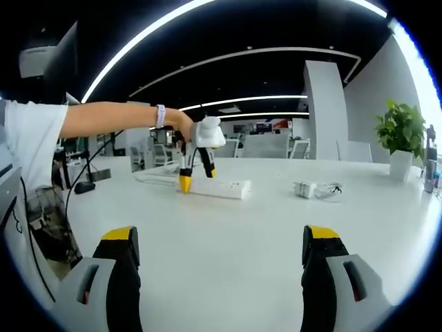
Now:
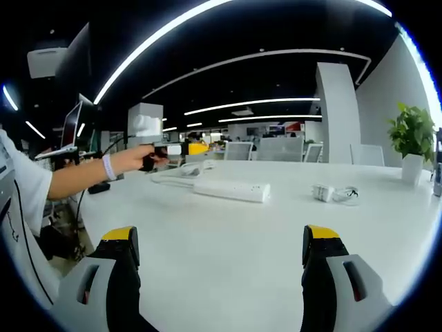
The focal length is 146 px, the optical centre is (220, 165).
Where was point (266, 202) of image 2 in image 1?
[245, 199]
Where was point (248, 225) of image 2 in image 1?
[225, 222]
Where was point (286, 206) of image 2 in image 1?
[265, 203]
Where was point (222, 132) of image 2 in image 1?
hidden
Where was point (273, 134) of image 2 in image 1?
[260, 131]
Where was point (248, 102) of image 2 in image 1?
[235, 99]
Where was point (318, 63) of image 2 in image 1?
[306, 62]
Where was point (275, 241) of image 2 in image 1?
[250, 238]
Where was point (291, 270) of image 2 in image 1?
[265, 269]
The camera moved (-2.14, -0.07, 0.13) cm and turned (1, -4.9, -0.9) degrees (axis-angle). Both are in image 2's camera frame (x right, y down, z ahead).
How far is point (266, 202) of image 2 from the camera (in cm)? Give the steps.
Same point in image 1: (245, 199)
Lens distortion: small
Without the rotation = (245, 199) rotated by (-1, 4.9, 0.9) degrees = (258, 203)
Shift in x = 258 − 266 = -8 px, too small to triangulate
Depth ≈ 32.7 cm
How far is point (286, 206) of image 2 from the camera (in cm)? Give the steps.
Same point in image 1: (265, 203)
Lens distortion: too large to triangulate
Depth ≈ 29.4 cm
